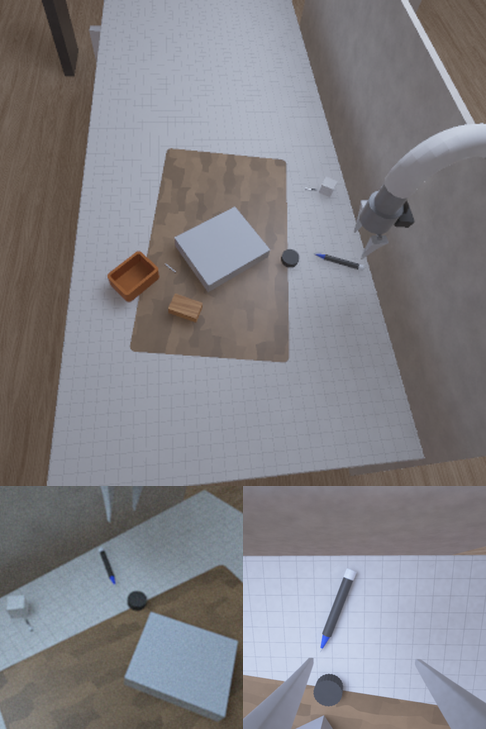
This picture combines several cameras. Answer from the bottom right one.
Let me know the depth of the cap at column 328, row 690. approximately 27.8 cm
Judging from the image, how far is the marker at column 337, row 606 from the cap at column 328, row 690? approximately 14.5 cm
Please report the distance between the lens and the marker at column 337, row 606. approximately 25.9 cm
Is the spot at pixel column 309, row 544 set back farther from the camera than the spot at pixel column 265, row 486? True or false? true
